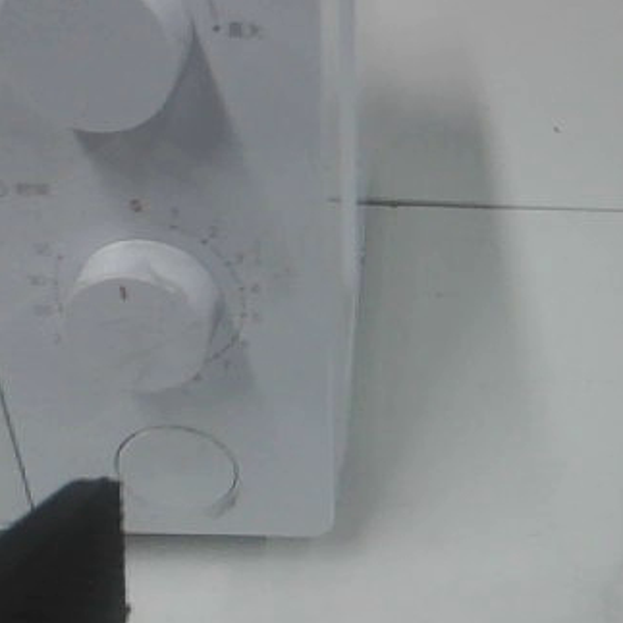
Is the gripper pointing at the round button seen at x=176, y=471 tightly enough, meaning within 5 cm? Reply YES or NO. NO.
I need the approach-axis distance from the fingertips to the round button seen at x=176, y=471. 6.0 in.
